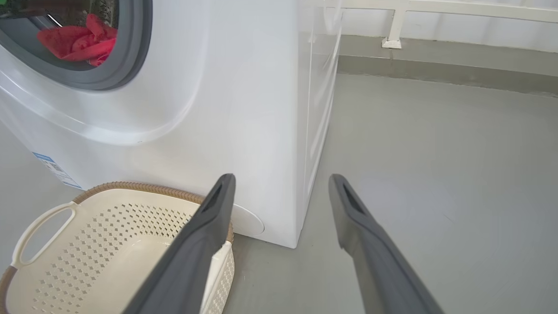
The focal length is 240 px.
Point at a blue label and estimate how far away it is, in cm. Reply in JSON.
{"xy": [45, 157], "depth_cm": 49.5}
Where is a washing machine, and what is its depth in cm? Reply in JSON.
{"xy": [236, 90], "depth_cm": 22.4}
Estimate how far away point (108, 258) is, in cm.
45.3
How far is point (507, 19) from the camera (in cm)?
88.4
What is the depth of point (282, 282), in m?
0.421
